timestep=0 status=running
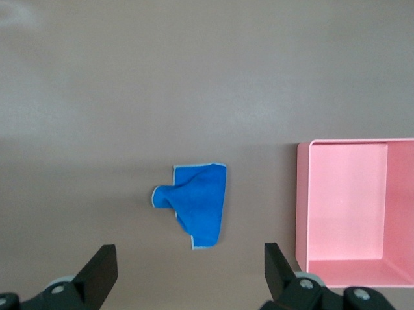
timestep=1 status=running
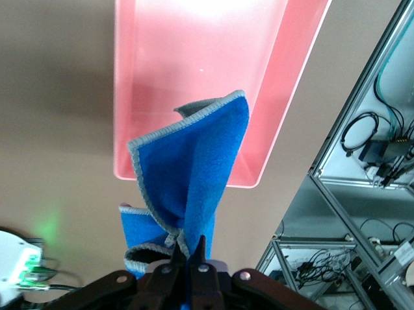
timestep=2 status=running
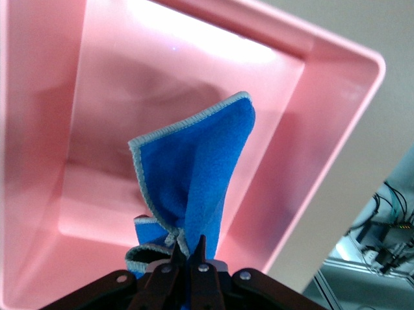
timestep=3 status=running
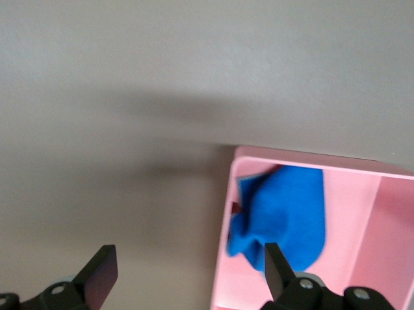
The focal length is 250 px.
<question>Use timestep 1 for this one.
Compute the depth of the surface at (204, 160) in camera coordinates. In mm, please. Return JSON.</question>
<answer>{"value_mm": 144}</answer>
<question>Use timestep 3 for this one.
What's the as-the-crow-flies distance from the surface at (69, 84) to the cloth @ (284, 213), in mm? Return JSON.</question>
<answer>{"value_mm": 367}</answer>
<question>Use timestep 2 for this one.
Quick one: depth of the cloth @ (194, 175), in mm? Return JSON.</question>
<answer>{"value_mm": 148}</answer>
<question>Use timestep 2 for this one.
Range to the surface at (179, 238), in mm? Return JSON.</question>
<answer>{"value_mm": 139}</answer>
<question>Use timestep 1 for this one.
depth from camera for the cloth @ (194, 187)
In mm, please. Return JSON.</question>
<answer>{"value_mm": 143}</answer>
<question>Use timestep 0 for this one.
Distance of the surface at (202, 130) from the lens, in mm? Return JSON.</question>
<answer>{"value_mm": 619}</answer>
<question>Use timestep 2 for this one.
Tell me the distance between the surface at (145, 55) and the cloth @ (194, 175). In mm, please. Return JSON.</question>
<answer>{"value_mm": 159}</answer>
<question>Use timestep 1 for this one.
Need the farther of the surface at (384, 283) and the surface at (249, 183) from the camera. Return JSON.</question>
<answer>{"value": "surface at (384, 283)"}</answer>
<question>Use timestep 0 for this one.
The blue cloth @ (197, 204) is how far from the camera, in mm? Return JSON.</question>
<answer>{"value_mm": 590}</answer>
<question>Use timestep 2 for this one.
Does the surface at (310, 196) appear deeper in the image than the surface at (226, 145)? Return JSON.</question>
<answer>{"value": true}</answer>
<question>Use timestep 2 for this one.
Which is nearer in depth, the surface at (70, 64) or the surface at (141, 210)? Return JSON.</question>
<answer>{"value": "surface at (70, 64)"}</answer>
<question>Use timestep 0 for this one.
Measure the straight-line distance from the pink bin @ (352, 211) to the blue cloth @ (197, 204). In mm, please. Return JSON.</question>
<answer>{"value_mm": 391}</answer>
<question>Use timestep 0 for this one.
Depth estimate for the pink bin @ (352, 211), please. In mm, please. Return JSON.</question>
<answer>{"value_mm": 624}</answer>
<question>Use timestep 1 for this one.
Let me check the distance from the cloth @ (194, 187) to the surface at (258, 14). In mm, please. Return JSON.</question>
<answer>{"value_mm": 346}</answer>
